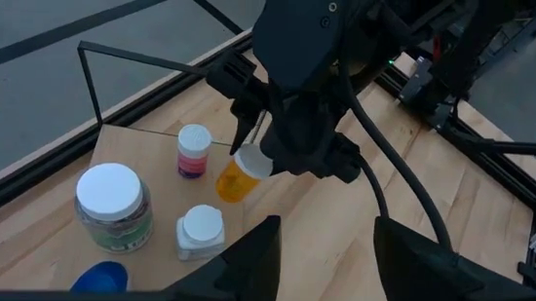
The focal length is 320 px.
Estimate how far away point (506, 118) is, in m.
2.488
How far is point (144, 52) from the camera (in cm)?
160.5
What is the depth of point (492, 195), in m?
0.715
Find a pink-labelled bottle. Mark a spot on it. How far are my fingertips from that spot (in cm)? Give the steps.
Where the fingertips would meet: pixel (331, 233), depth: about 11.0 cm
Pink-labelled bottle: pixel (195, 135), depth: about 37.6 cm
Ahead = object depth - fingertip depth = 37.6 - 11.0 = 26.6 cm
Right of the fingertips: about -13.8 cm
Down from the fingertips: about -6.9 cm
Total distance = sqrt(ahead^2 + right^2 + down^2) = sqrt(26.6^2 + (-13.8)^2 + (-6.9)^2) = 30.8 cm
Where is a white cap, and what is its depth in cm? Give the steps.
Position in the image: (108, 191)
Edge pixels: (109, 163), (109, 220)
Apparent span = 220 - 163 = 57 px
Actual span: about 5.3 cm
Depth = focal length * actual span / apparent span = 320 * 5.3 / 57 = 29.8 cm
